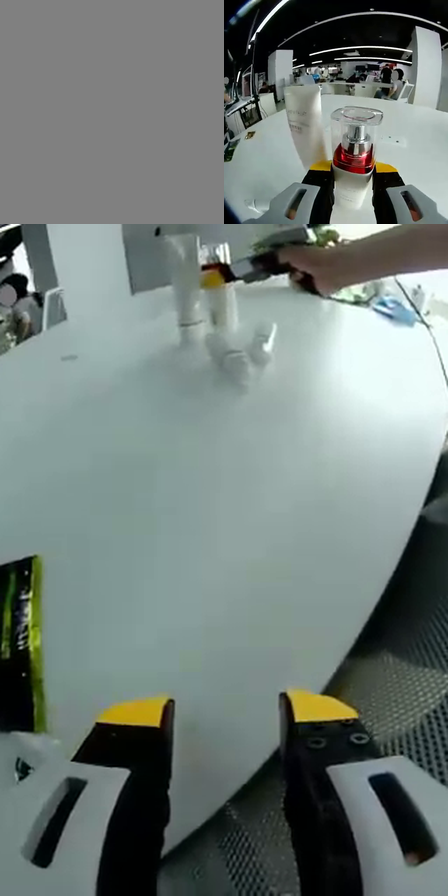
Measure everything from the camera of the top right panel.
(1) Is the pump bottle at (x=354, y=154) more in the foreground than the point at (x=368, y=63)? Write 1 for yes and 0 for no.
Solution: 1
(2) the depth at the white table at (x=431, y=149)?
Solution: 19.2 centimeters
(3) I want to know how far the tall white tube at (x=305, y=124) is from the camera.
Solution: 9.4 centimeters
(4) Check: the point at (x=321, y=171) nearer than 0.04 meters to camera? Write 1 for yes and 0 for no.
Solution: 0
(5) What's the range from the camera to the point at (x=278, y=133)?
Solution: 35.8 centimeters
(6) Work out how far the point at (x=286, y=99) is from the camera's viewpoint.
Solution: 10.2 centimeters
